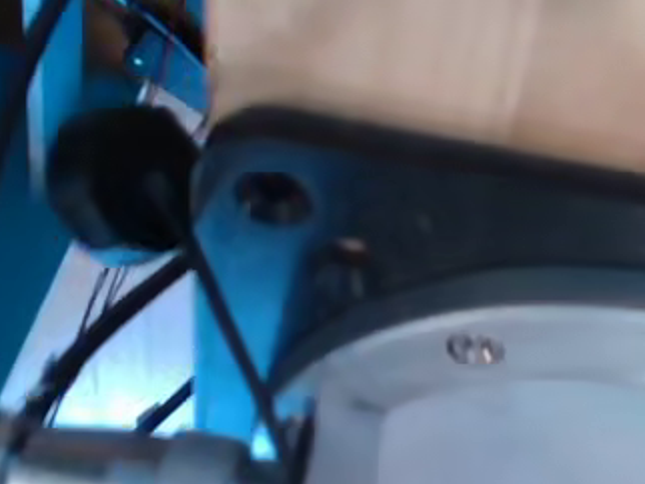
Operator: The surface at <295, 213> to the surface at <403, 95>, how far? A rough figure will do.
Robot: roughly 3 cm
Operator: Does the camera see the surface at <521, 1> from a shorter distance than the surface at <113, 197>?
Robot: yes
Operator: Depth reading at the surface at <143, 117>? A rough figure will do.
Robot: About 20 cm.
